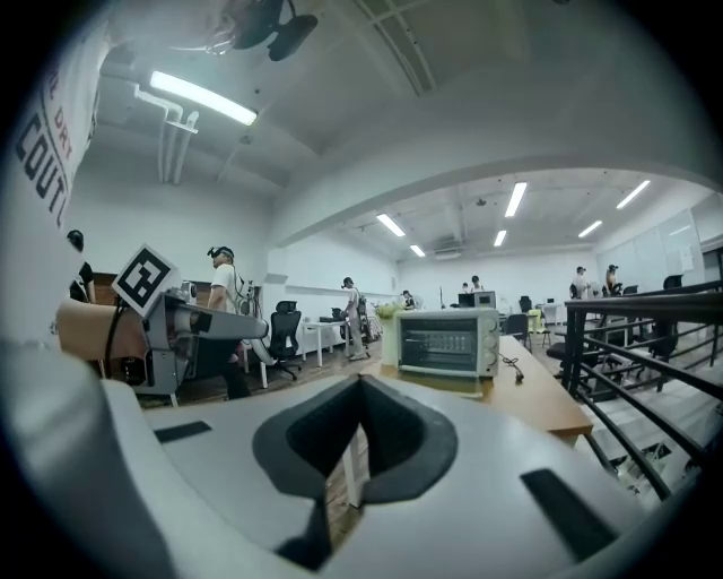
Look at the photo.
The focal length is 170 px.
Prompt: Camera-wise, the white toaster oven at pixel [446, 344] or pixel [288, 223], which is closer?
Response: The white toaster oven at pixel [446, 344].

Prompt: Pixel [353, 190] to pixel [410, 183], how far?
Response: 61 centimetres.

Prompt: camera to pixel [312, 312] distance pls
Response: 316 centimetres.

